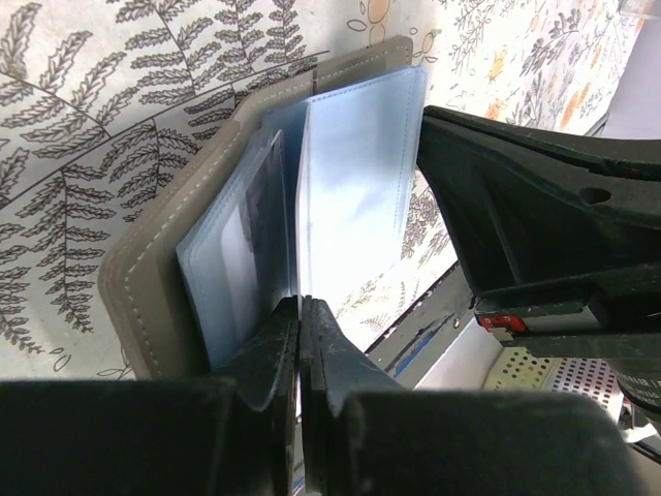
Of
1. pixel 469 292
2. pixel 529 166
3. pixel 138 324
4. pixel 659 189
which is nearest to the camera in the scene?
pixel 138 324

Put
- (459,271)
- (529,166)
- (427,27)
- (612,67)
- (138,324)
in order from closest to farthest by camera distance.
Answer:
(138,324)
(529,166)
(427,27)
(459,271)
(612,67)

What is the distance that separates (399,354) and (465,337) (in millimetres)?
184

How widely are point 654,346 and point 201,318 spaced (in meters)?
0.131

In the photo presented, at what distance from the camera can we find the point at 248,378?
0.078 meters

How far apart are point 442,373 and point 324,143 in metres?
0.400

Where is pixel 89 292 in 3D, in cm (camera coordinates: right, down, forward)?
(-6.2, 1.1, 11.0)

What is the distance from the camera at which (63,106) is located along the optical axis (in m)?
0.088

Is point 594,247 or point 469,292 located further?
point 469,292

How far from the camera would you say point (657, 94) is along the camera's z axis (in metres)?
0.606

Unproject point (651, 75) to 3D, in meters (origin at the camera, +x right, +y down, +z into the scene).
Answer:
(0.420, -0.226, 0.600)

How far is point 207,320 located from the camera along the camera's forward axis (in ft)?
0.353

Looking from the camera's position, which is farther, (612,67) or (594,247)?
(612,67)

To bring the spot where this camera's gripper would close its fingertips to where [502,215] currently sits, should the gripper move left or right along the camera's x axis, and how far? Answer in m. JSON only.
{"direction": "right", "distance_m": 0.075}

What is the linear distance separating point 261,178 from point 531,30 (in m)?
0.239

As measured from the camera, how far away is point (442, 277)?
35.1 cm

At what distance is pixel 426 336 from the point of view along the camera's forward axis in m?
0.377

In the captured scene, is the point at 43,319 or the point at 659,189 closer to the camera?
the point at 43,319

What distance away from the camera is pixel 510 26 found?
0.251 metres

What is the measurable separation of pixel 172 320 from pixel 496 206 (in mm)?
126

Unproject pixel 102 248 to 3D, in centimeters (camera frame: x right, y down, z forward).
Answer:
(-5.7, 0.0, 10.8)

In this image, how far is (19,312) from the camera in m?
0.098

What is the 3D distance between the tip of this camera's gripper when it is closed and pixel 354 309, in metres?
0.098

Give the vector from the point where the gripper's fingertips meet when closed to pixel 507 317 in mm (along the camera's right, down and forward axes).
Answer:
(78, 7, 27)

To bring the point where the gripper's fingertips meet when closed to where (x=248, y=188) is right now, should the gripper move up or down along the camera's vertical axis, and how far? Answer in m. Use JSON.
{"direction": "up", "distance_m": 0.036}

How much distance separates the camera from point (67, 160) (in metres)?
0.093

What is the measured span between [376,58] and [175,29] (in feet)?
0.279
